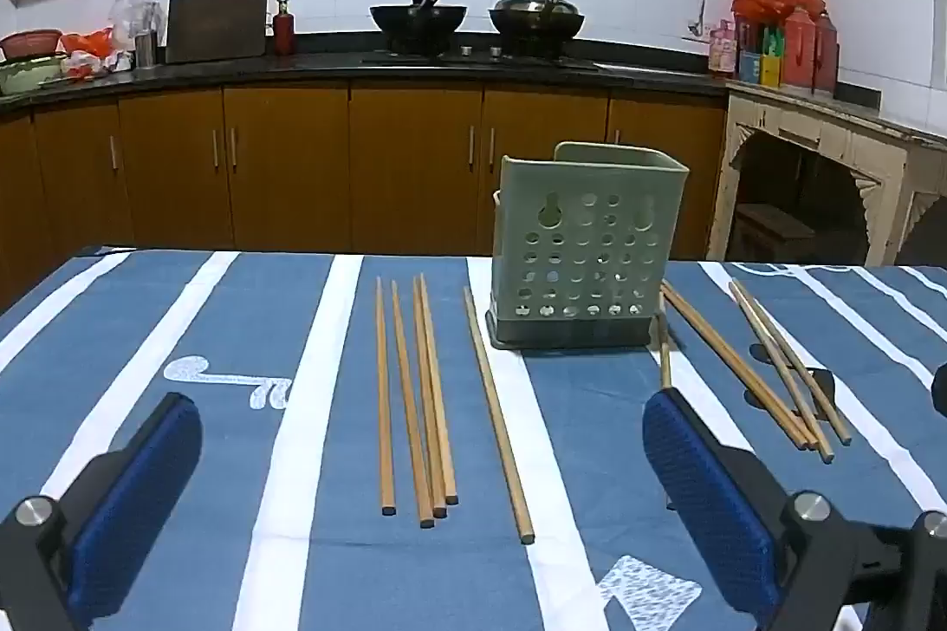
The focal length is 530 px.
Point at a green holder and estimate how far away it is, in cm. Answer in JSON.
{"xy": [580, 260], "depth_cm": 37.1}
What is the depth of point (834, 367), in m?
0.349
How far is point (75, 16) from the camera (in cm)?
184.3
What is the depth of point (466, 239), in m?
1.659
